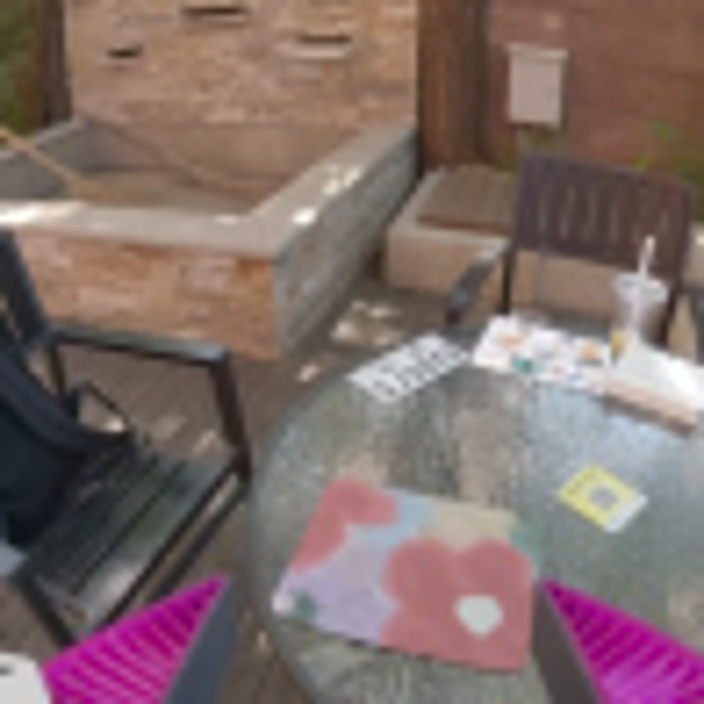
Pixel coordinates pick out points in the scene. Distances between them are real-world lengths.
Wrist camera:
The point at (x=190, y=118) lies at a distance from the point at (x=183, y=528) of about 3.378 m.
The point at (x=183, y=528) is at a depth of 1.065 m.
Of the point at (x=599, y=420) and the point at (x=341, y=269), the camera is closer to the point at (x=599, y=420).
The estimated distance from the point at (x=621, y=96) to the point at (x=348, y=535) is 3.335 m.
Of the point at (x=621, y=96) and the point at (x=190, y=118), the camera is closer to the point at (x=621, y=96).
The range from the camera to the point at (x=369, y=578) is 0.614 m.
A string stretched from the point at (x=599, y=420) to the point at (x=369, y=578) would measure 0.408 m.
